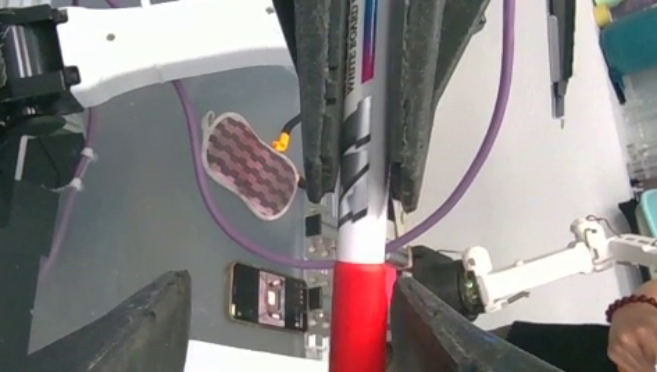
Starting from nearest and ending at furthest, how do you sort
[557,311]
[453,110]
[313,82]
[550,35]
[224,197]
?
[313,82] < [550,35] < [224,197] < [557,311] < [453,110]

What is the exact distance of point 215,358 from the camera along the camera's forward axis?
66.5cm

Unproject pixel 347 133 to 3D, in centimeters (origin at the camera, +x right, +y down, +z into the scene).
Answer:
(0.3, -1.0, 11.4)

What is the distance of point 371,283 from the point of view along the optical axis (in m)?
0.118

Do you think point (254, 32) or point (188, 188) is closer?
point (254, 32)

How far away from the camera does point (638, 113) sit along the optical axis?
241.8 cm

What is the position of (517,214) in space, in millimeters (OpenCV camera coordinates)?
(659, 102, 2138)

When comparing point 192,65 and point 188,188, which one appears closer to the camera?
point 192,65

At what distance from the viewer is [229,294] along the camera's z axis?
0.702 metres

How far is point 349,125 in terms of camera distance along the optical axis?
113 millimetres

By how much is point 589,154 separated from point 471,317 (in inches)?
50.84

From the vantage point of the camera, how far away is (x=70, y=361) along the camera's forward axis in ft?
0.277

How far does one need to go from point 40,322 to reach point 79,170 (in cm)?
15.5

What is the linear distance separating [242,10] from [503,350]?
0.407m

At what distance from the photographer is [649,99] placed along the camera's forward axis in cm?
241.0

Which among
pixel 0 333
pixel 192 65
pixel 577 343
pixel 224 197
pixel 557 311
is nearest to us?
pixel 192 65

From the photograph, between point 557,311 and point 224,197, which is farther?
point 557,311

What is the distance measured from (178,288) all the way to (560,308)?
65.39 inches

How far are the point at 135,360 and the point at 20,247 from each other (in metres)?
0.486

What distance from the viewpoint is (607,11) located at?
2.439 m

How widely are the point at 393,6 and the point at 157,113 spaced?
619 mm

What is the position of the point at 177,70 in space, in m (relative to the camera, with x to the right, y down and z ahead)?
(-0.115, -0.088, 0.454)

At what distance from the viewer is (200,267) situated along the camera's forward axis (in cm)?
68.4
